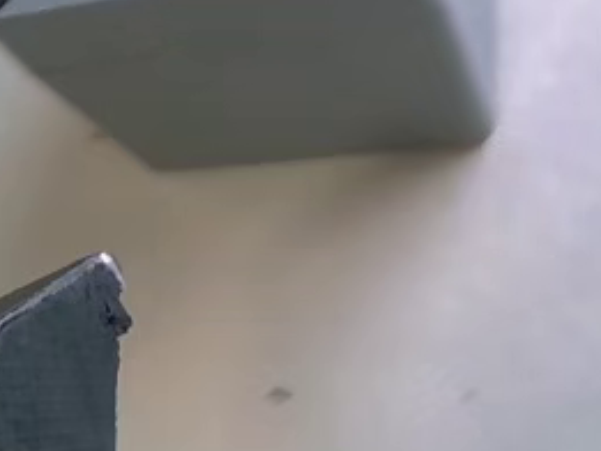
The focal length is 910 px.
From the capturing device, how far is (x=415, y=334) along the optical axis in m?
0.154

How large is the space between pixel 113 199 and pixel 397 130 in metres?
0.065

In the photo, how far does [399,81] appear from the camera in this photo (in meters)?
0.152

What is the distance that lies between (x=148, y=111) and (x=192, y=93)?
0.49 inches

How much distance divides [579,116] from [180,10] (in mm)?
71

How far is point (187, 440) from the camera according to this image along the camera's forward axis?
160mm

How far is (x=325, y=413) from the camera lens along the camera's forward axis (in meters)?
0.153

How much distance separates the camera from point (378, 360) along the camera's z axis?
15.4cm

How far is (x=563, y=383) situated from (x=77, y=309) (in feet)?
0.254

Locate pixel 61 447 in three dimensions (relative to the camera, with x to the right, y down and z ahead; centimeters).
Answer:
(-2.3, 2.1, 9.0)

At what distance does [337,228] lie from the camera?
0.549ft

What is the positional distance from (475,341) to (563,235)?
2.3 centimetres

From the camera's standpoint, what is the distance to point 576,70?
159mm

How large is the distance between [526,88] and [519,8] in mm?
17

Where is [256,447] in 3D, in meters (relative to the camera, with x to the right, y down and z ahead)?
(-0.007, 0.037, 0.155)

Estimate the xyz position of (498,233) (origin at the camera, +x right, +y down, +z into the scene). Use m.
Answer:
(0.034, 0.001, 0.156)

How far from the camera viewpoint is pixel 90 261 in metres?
0.106

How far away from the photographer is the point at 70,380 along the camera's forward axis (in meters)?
0.095
